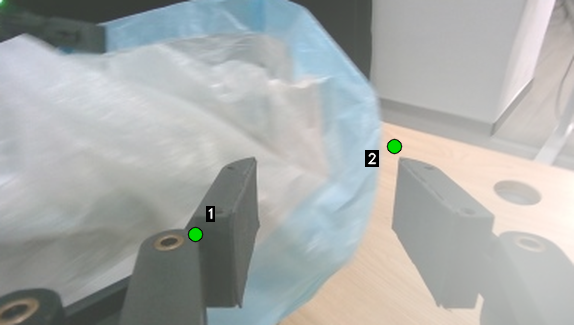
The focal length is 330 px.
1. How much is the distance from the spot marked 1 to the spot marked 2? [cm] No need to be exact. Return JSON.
{"result_cm": 47}
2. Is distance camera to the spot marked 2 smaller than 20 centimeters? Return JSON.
{"result": false}
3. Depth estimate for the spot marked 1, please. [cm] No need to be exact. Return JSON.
{"result_cm": 7}
